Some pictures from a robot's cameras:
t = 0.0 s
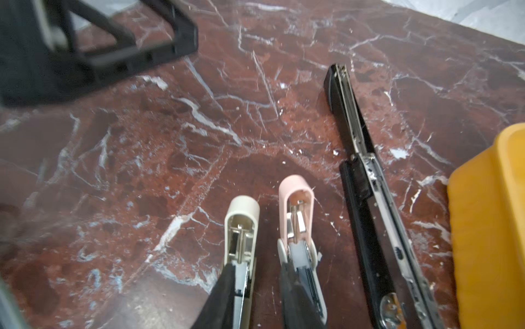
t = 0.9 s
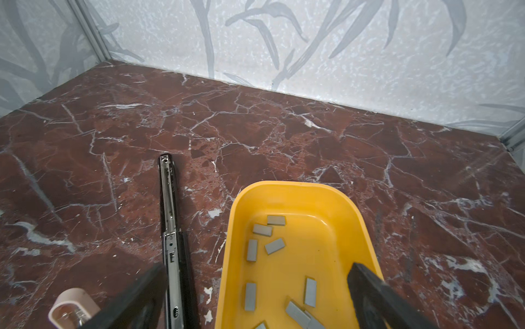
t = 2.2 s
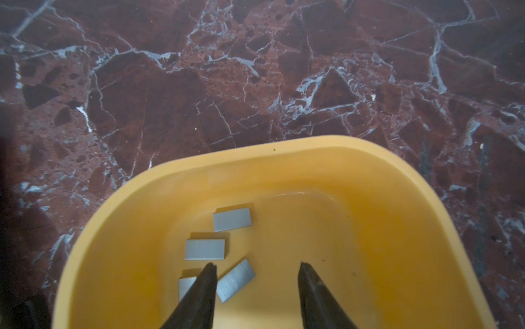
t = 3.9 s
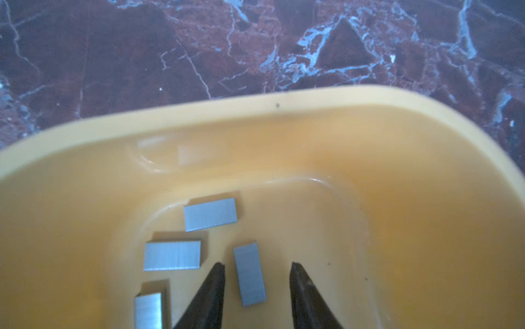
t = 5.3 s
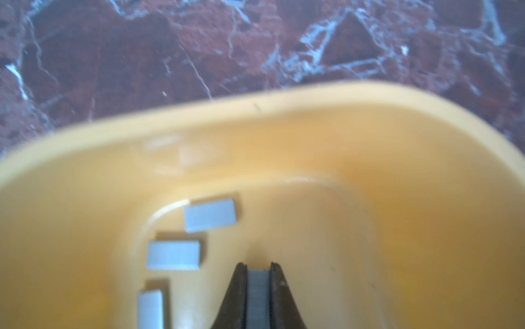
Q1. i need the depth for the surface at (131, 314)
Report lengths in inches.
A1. Around 3.7 inches

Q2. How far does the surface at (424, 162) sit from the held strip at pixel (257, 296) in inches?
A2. Around 3.1 inches

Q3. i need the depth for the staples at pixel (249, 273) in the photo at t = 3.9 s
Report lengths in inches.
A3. Around 3.8 inches

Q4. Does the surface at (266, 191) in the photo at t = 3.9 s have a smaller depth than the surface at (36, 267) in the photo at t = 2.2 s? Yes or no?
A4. Yes

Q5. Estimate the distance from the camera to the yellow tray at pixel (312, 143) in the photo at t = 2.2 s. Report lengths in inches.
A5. Around 3.5 inches

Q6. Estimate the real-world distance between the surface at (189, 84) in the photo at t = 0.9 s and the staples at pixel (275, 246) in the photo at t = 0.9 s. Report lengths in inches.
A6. Around 18.7 inches

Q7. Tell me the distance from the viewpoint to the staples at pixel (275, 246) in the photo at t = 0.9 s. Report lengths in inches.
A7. Around 10.3 inches

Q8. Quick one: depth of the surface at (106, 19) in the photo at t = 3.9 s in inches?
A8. Around 4.7 inches

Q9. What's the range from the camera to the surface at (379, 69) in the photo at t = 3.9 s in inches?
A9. Around 5.3 inches

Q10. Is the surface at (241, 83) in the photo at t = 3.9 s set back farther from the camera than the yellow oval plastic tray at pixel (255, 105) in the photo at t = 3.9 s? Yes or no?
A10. Yes

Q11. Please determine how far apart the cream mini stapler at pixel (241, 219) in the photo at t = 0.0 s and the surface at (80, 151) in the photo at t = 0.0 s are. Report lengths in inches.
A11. Around 8.9 inches

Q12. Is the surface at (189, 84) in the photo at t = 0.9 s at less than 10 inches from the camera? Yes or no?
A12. No

